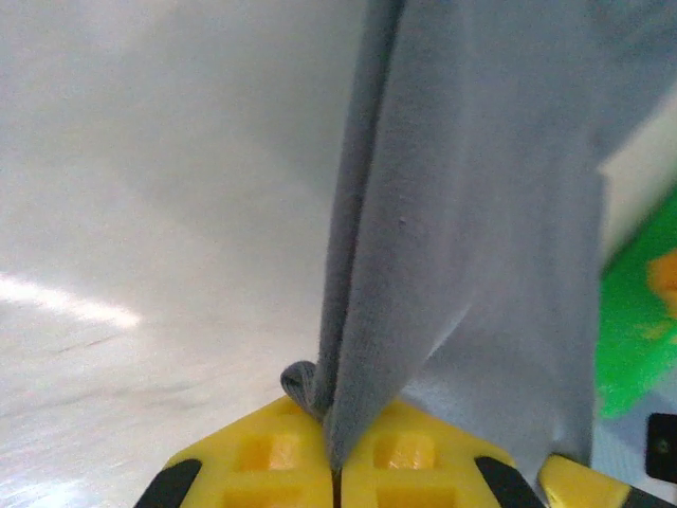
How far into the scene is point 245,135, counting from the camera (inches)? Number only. 5.7
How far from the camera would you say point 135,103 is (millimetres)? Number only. 119
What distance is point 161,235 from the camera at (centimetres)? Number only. 14.6
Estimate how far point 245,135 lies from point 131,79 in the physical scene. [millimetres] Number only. 40
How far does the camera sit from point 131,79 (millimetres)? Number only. 115
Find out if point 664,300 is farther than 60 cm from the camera nope
